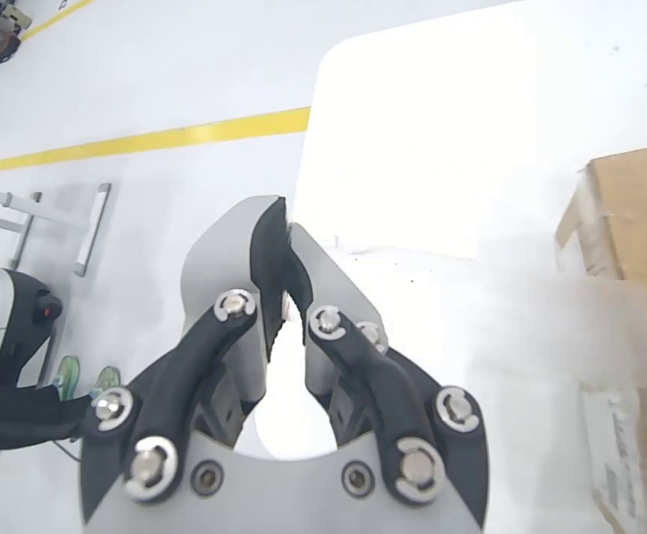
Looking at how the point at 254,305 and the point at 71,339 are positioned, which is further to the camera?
the point at 71,339

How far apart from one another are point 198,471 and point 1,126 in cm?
371.2

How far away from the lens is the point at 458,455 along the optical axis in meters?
0.074

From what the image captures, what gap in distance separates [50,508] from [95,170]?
61.50 inches

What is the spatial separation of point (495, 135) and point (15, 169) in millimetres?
2975

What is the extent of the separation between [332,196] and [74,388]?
5.117 ft

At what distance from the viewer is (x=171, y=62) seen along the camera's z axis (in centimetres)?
167.7

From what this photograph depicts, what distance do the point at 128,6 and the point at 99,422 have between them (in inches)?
113.97

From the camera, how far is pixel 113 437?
67 mm

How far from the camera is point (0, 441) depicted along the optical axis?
38.15 inches

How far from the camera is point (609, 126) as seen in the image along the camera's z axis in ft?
1.198

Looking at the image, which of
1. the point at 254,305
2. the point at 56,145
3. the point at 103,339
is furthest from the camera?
the point at 56,145

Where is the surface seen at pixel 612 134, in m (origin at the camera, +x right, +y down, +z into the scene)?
(0.295, -0.134, 0.363)

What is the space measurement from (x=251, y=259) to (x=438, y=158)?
1.270 feet

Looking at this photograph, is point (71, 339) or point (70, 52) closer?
point (71, 339)

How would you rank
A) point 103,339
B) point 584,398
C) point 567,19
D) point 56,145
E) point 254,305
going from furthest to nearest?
point 56,145, point 103,339, point 567,19, point 584,398, point 254,305

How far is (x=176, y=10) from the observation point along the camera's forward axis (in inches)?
69.53

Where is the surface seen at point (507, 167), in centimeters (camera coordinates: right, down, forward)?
(20.3, -11.0, 39.9)

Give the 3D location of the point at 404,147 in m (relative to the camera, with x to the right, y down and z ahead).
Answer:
(0.104, -0.152, 0.450)

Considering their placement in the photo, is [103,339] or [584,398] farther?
[103,339]

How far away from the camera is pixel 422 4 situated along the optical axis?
117.6cm

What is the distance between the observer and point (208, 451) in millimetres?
65

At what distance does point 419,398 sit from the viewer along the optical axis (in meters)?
0.078
